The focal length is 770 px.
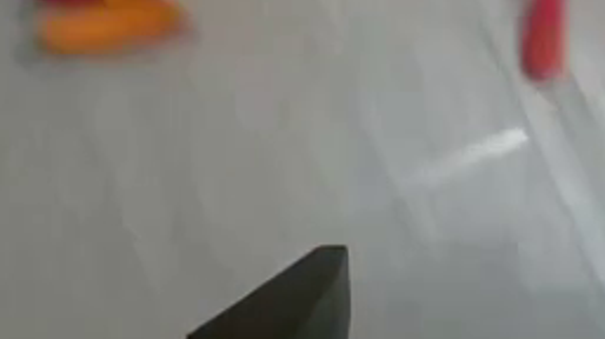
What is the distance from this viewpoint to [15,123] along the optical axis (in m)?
0.301

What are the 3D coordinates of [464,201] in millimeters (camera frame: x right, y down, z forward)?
(57, 11, 261)

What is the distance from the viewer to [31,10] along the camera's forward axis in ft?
1.007

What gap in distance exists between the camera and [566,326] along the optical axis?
0.814 ft

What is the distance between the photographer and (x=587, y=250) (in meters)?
0.250

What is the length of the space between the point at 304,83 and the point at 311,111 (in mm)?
11

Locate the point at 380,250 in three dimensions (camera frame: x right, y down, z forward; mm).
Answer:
(28, 28, 265)

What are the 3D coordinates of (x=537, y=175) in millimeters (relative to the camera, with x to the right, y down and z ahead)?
(82, 2, 257)

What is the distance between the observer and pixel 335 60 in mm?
279

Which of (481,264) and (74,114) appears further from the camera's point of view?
(74,114)

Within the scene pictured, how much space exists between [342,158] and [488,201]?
0.054 m

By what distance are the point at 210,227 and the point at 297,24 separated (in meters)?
0.080

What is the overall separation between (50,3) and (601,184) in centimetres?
20.9

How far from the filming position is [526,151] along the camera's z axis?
0.259 m

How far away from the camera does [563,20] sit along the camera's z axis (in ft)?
0.846

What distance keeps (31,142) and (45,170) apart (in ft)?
0.041

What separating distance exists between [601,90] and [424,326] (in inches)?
4.06

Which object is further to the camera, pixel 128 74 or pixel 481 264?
pixel 128 74

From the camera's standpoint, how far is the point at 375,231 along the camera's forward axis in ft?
0.875

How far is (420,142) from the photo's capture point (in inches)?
10.54
